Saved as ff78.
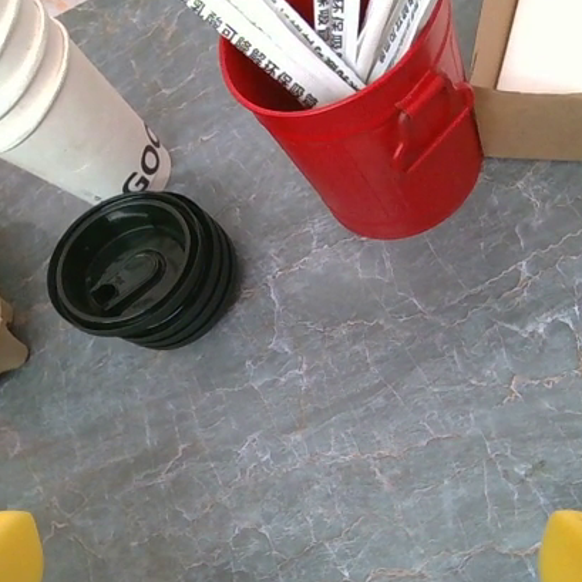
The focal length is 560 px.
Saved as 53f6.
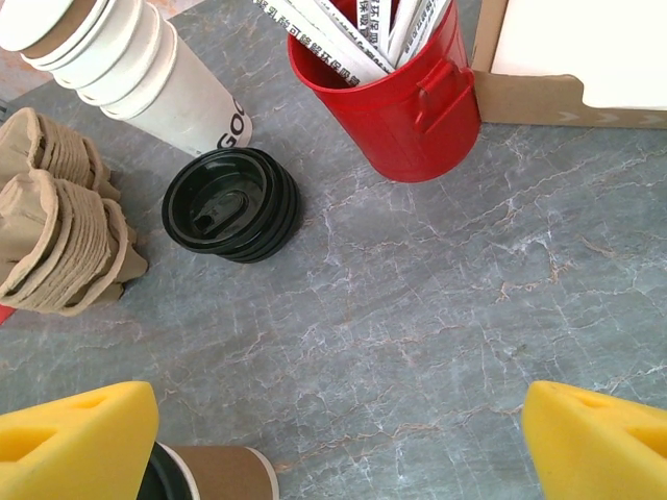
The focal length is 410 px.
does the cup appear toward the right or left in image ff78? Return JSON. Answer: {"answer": "left"}
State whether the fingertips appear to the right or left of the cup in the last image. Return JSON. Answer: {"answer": "right"}
